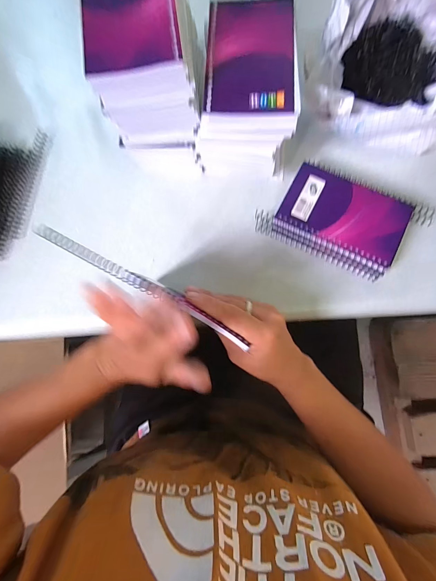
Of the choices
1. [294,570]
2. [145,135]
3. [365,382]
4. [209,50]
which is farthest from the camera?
[365,382]

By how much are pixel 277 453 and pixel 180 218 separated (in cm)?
28.8

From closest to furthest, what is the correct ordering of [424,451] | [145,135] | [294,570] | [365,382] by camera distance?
[294,570], [145,135], [424,451], [365,382]

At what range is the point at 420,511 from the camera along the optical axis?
0.236m

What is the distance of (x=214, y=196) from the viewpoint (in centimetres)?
34.3

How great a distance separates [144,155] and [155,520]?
1.268 feet

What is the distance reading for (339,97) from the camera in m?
0.294

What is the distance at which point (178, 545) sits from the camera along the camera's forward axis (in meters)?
0.191

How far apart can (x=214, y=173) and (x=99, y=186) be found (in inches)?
6.04

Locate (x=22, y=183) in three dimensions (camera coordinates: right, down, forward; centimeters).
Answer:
(-25.7, -14.2, 36.1)

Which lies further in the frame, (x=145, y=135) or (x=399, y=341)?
(x=399, y=341)

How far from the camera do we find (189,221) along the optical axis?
0.344 meters

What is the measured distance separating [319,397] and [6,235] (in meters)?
0.419

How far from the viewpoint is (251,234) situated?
13.04 inches

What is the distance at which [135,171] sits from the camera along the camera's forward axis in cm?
36.3

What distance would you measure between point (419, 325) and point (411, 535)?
827mm

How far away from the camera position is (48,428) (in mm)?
278

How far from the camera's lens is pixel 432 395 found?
0.890m

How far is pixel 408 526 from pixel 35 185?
54.1 centimetres

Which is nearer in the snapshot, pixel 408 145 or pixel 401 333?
pixel 408 145

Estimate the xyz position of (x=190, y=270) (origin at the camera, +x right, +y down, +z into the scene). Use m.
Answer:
(-0.034, -0.024, 0.333)

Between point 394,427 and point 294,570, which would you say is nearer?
point 294,570

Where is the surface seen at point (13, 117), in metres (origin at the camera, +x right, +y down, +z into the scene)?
(-0.289, -0.245, 0.386)
